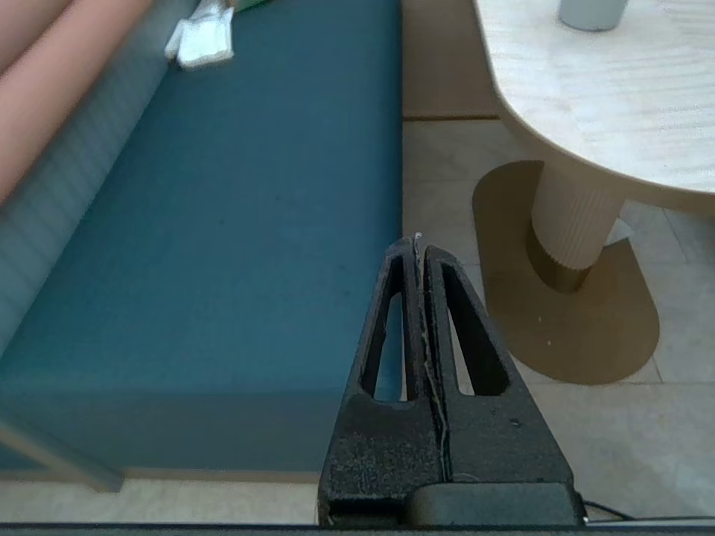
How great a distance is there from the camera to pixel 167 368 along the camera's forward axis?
61.9cm

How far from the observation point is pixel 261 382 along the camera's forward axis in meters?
0.60

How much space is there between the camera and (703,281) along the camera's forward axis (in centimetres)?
122.1

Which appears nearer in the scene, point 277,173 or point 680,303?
point 277,173

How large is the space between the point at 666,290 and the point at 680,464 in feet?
1.49

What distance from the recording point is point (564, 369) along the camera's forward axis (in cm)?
106.5

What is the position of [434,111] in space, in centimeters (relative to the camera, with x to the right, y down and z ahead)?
(27.7, -56.2, 174.1)

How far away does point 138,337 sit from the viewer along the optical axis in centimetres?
65.3

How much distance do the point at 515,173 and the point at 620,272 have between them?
445 mm

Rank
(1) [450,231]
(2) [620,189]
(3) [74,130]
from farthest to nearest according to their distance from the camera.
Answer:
(1) [450,231] > (3) [74,130] > (2) [620,189]

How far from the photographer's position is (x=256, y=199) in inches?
31.64

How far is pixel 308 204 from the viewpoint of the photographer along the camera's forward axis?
784mm

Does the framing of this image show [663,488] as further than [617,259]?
No

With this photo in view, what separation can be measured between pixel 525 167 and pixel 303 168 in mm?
906

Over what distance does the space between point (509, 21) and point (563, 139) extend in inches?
7.88

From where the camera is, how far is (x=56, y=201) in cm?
76.0

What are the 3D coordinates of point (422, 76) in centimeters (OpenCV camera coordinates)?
(22.0, -64.6, 163.6)

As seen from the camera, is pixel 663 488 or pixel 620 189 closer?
pixel 620 189

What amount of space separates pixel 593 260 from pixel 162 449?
3.199 feet

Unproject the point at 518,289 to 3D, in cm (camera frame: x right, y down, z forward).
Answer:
(40.3, 5.2, 120.7)

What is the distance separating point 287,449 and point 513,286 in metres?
0.71

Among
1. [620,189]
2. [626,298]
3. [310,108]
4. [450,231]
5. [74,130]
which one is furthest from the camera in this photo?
[450,231]

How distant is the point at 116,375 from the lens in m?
0.62
